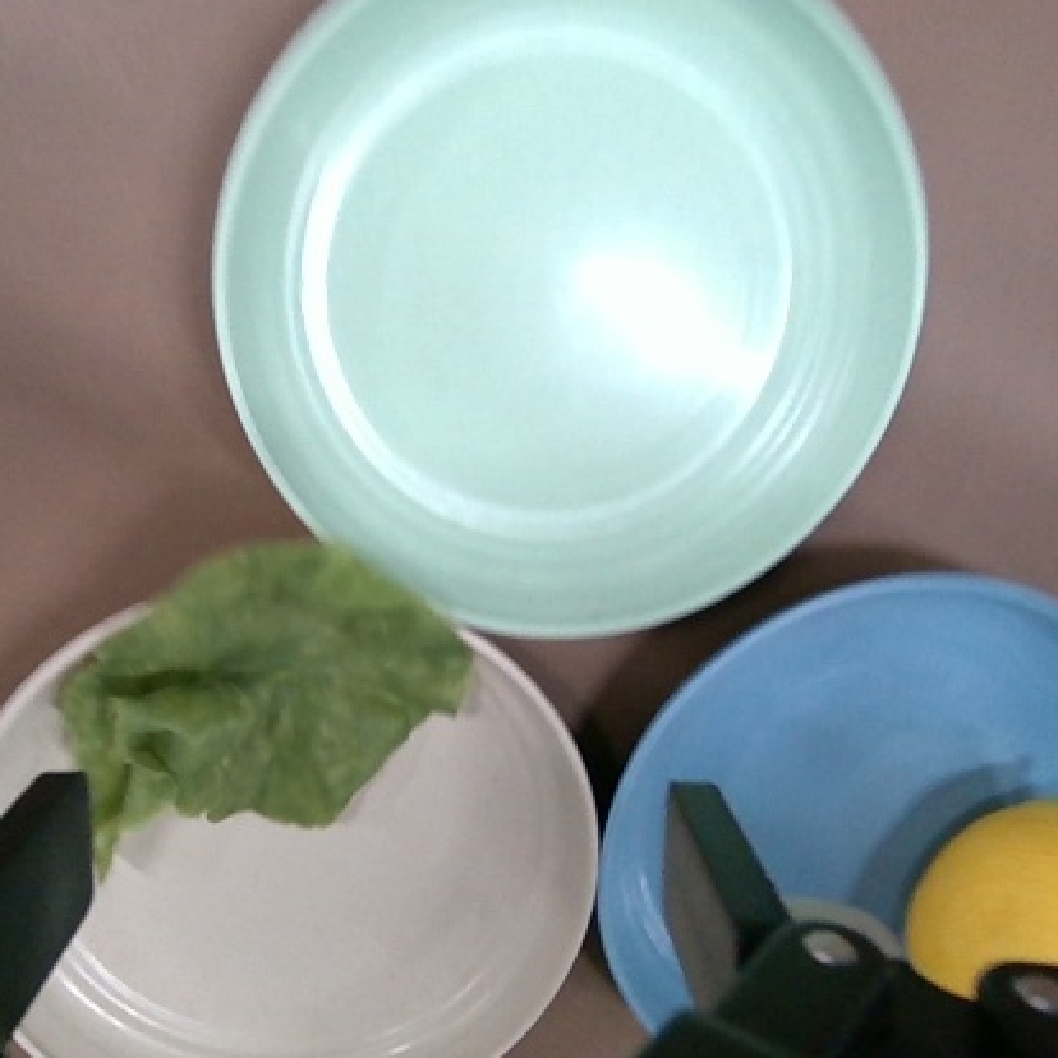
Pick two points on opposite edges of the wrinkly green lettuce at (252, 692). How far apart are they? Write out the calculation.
Physical size ≈ 12.0 cm
Edges: (68, 735), (464, 643)
Size in pixels = √((464 − 68)² + (735 − 643)²) = 407 px
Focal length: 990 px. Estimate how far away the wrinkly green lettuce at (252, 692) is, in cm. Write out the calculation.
Depth = focal length × physical size ÷ size in pixels = 990 × 12.0 ÷ 407 = 29.2 cm
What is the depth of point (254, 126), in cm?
25.1
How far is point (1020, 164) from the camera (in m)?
0.299
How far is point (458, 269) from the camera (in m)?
0.285
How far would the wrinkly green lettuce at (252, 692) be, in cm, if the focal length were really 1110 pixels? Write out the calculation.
Depth = focal length × physical size ÷ size in pixels = 1110 × 12.0 ÷ 407 = 32.7 cm
